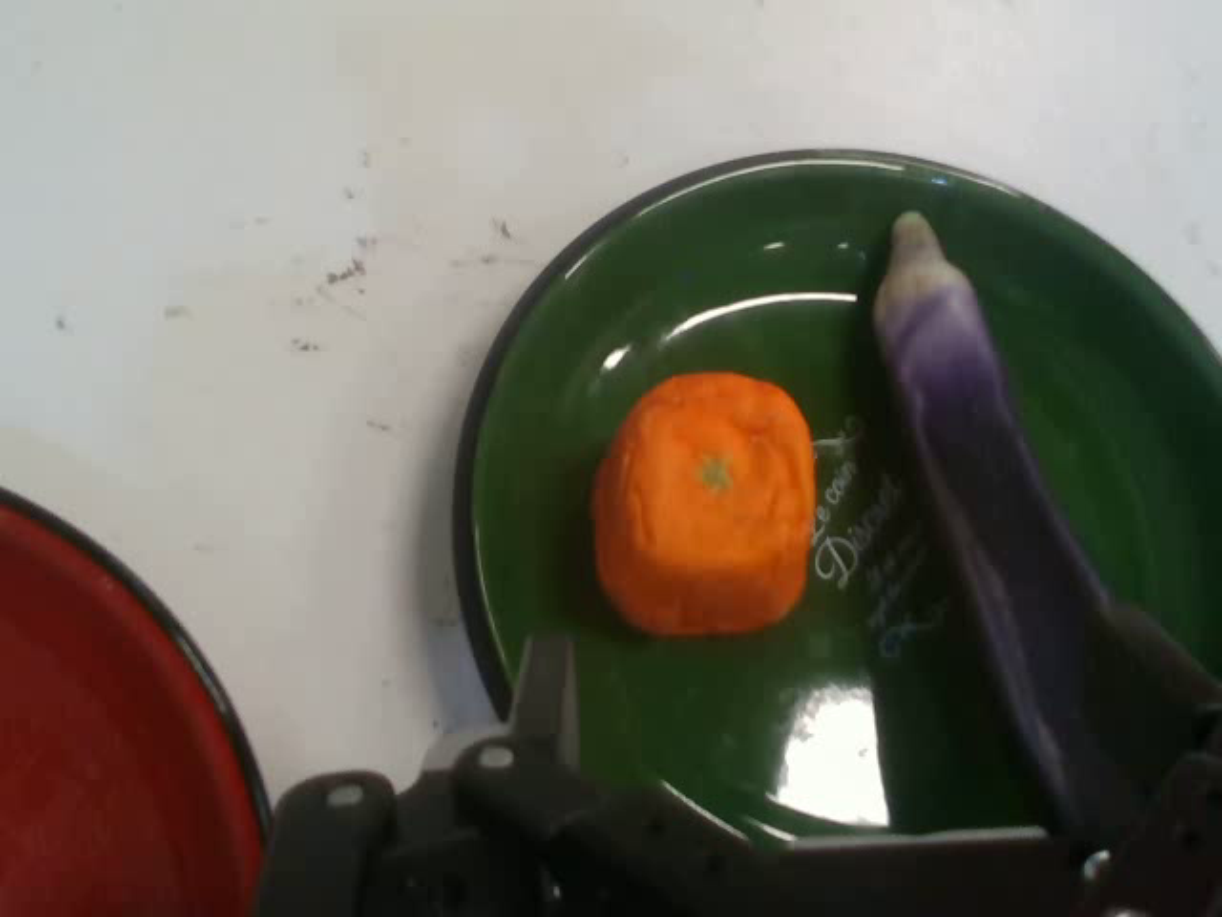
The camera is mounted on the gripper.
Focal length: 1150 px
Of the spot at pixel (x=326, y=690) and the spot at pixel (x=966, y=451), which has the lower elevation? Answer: It's the spot at pixel (x=326, y=690).
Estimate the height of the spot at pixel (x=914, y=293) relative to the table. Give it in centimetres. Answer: It's 2.7 centimetres up.
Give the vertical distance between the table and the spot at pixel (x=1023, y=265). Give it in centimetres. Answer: Its height is 2.0 centimetres.
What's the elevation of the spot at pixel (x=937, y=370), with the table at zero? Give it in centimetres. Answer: Its height is 2.9 centimetres.
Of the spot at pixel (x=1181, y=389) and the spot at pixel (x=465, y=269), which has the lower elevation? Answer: It's the spot at pixel (x=465, y=269).
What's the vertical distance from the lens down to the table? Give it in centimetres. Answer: It's 30.3 centimetres up.
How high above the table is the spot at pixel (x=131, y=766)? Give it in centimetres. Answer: Its height is 1.7 centimetres.
